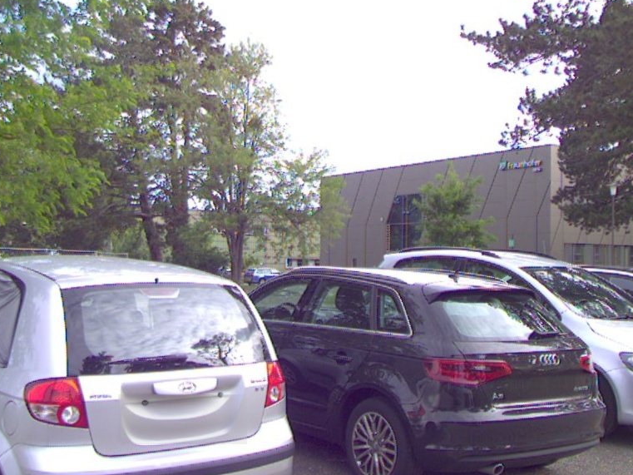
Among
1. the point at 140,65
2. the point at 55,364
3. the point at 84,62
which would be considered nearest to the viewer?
the point at 55,364

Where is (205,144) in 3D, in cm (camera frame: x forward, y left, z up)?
(4601, 634, 508)

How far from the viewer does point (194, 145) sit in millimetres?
44115

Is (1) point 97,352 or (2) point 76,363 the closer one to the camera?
(2) point 76,363

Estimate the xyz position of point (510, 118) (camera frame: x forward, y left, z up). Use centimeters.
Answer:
(2722, -615, 368)

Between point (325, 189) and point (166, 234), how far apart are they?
975 centimetres

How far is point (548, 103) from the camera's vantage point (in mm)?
18982

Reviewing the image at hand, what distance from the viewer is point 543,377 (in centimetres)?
552

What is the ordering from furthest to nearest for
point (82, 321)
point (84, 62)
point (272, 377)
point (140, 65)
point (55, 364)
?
point (140, 65) → point (84, 62) → point (272, 377) → point (82, 321) → point (55, 364)

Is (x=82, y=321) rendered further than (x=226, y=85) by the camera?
No

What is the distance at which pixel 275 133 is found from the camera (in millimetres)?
46517

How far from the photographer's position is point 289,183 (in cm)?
5227

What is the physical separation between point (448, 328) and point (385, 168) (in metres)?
70.3

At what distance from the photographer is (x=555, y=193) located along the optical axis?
53.1 metres

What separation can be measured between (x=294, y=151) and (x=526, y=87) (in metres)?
29.9

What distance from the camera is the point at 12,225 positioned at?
37.6ft

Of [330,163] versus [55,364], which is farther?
[330,163]

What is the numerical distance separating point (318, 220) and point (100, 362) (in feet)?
140

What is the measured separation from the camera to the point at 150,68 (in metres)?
10.3

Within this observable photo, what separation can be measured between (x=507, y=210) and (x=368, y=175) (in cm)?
1632

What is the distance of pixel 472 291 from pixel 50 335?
117 inches

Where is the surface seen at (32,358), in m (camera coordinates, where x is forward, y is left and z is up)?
(3.67, 1.31, -0.53)

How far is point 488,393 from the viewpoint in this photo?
17.5ft
